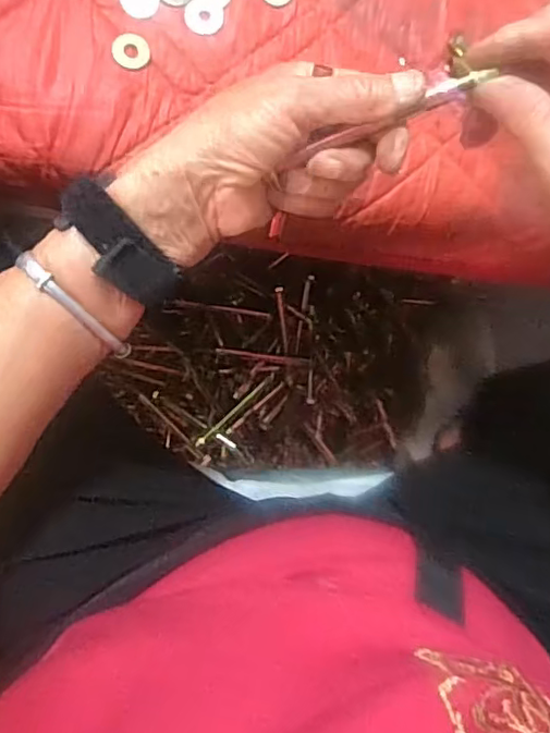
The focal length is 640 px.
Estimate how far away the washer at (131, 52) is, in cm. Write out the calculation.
Edge pixels: (111, 52), (150, 52)
Real span ~ 2.3 cm
Span in pixels = 150 - 111 = 39 px
Depth = focal length * real span / span in pixels = 640 * 2.3 / 39 = 37.7 cm
